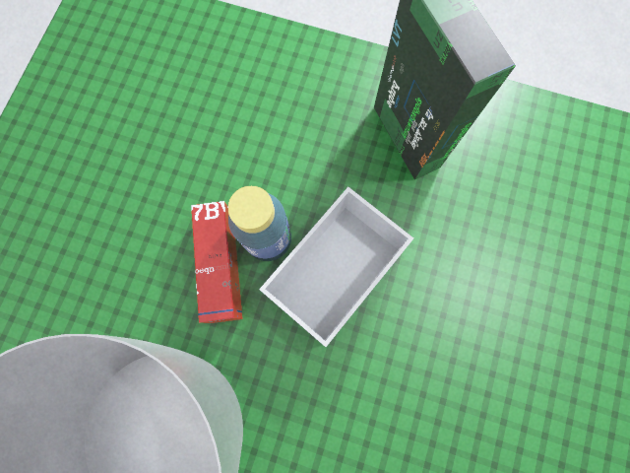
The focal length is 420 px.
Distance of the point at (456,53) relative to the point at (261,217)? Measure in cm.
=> Around 15.4 centimetres
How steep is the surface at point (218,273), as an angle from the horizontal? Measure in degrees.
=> Around 0 deg
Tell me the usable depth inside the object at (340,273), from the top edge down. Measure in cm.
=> Around 4.5 centimetres
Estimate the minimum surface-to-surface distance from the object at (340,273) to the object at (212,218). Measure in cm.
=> Around 2.3 centimetres
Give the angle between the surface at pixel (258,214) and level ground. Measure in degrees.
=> Around 0 deg
